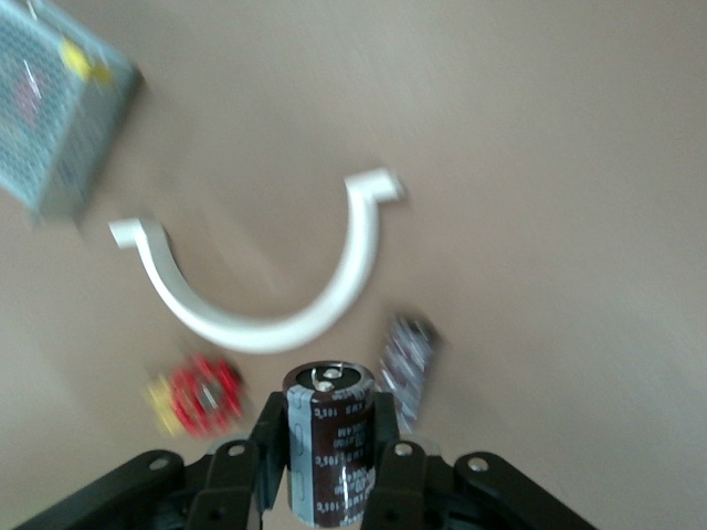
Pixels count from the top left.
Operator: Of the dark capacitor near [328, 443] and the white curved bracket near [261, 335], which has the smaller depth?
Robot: dark capacitor
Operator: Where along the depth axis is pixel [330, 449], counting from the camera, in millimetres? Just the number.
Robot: 137
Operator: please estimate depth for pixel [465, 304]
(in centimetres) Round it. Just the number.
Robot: 26
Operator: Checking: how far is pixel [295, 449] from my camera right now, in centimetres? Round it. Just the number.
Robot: 14
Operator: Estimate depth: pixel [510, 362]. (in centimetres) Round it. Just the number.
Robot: 26
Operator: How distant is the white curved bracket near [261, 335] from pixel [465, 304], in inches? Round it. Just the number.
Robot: 5
